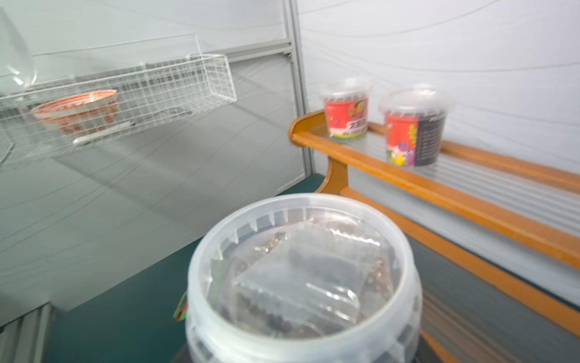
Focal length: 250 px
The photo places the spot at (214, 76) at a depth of 22 in.
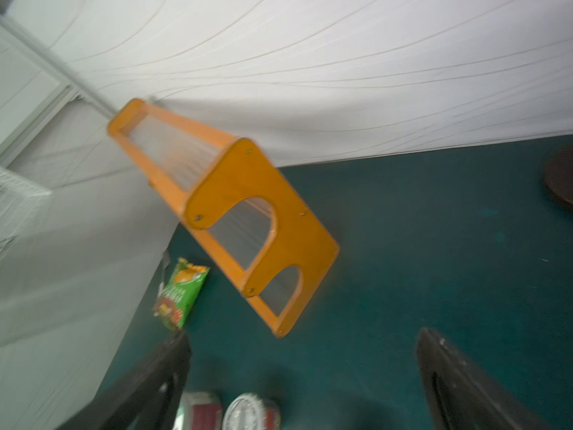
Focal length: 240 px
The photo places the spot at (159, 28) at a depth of 18 in.
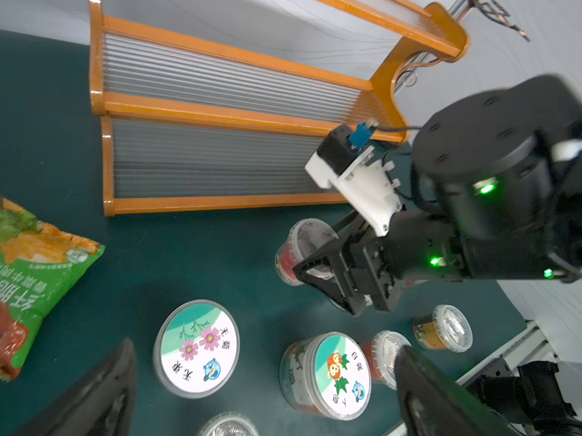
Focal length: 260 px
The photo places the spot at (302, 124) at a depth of 15 in.
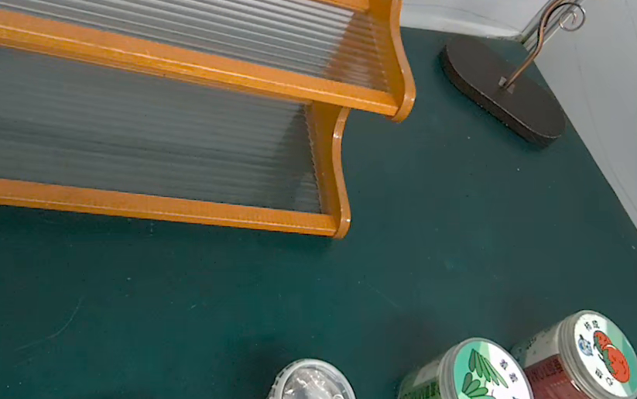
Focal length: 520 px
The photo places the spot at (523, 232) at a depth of 27 in.
